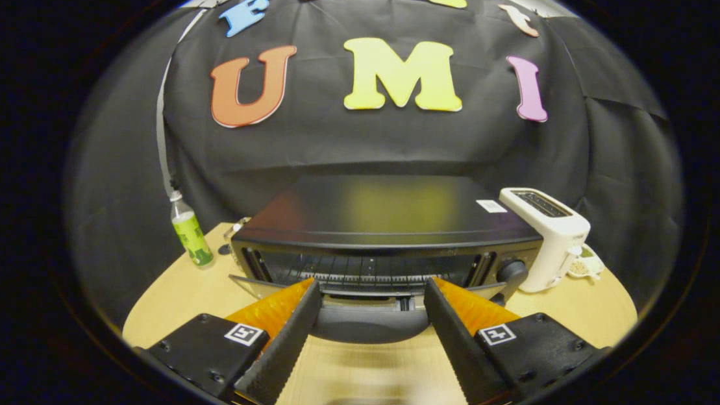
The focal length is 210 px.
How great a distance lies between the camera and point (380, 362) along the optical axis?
20.0cm

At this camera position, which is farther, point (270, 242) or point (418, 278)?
point (418, 278)

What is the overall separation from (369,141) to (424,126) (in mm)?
160

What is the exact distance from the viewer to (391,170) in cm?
55.8

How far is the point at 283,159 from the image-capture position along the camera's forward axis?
0.554 meters

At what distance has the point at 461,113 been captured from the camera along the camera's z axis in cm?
51.2

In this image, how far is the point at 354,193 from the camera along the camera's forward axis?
0.294 metres

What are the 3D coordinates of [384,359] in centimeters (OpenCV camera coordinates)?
(2.8, 23.7, 20.4)

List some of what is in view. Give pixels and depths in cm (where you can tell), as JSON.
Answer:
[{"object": "wire rack", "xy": [369, 273]}, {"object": "black knob", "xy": [512, 269], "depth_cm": 16.2}, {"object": "light wooden tabletop", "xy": [369, 367]}, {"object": "white two-slot pop-up toaster", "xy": [550, 237], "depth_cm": 21.7}, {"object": "green label", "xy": [190, 232]}, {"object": "black boxy toaster oven", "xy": [385, 237], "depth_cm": 18.1}]

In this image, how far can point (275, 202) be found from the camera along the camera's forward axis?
0.273 metres

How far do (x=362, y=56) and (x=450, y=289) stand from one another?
670 mm

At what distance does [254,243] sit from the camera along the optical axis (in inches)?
7.24

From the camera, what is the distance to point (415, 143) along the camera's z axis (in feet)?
1.776

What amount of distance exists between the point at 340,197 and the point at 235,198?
480mm

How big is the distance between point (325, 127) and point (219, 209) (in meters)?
0.473

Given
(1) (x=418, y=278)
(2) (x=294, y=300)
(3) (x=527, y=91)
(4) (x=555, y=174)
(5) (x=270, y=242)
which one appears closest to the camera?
(2) (x=294, y=300)

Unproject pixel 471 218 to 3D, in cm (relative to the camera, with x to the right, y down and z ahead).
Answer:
(11.8, 1.9, 20.3)

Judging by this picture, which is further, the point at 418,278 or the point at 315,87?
the point at 315,87
